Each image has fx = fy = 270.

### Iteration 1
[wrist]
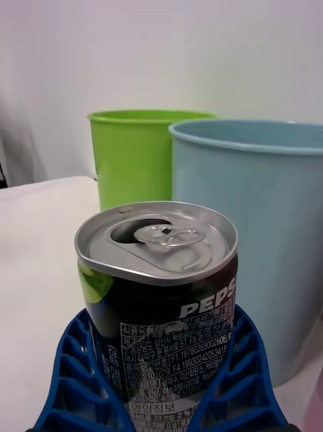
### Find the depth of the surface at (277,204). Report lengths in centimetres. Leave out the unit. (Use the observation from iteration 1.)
16.1

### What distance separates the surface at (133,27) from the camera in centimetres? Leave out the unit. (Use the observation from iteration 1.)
47.1


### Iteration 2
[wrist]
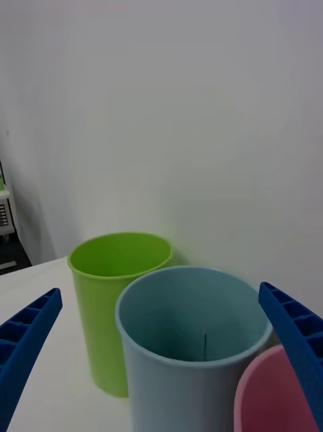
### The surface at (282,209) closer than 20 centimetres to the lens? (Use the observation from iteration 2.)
no

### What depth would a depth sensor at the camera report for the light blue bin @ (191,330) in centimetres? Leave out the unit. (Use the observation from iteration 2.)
38.1

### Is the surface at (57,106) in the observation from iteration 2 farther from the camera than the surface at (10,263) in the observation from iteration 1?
yes

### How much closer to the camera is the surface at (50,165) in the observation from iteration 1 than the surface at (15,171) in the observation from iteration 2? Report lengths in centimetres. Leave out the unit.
76.8

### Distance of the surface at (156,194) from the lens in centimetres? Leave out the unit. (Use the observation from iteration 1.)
30.0

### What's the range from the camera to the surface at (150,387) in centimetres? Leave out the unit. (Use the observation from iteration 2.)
24.2

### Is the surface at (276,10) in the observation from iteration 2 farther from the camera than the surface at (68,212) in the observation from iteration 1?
no

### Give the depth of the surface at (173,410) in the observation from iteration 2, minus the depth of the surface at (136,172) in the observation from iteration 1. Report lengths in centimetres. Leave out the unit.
-5.3

